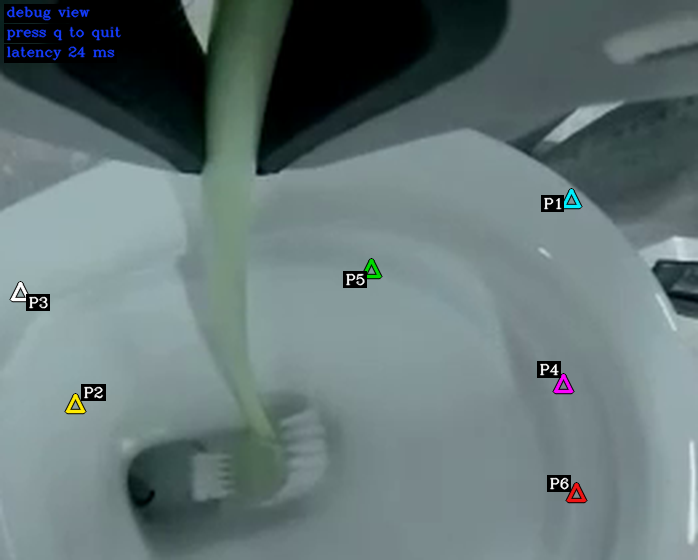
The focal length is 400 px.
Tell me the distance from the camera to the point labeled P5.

Seen from the camera, the point labeled P5 lies at a depth of 20.8 cm.

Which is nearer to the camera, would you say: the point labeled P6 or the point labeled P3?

Of the point labeled P6 and the point labeled P3, the one in front from the camera's view is the point labeled P3.

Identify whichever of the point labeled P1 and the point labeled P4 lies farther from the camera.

Of the pair the point labeled P1 and the point labeled P4, the one farther out is the point labeled P4.

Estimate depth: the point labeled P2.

The point labeled P2 lies at roughly 20.2 cm from the camera.

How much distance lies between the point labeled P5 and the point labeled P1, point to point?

The Euclidean distance from the point labeled P5 to the point labeled P1 measures 9.3 cm.

